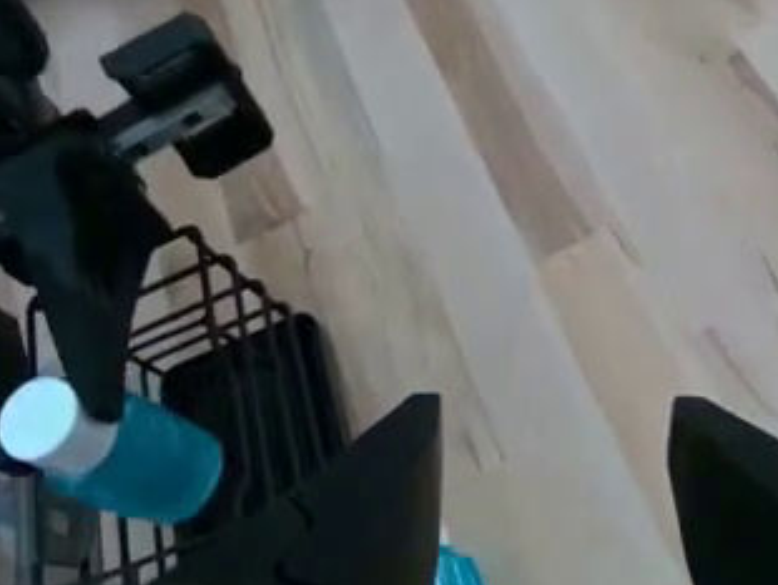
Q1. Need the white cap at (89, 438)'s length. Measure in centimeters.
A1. 2.9 centimeters

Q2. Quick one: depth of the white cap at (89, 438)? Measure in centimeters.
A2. 21.5 centimeters

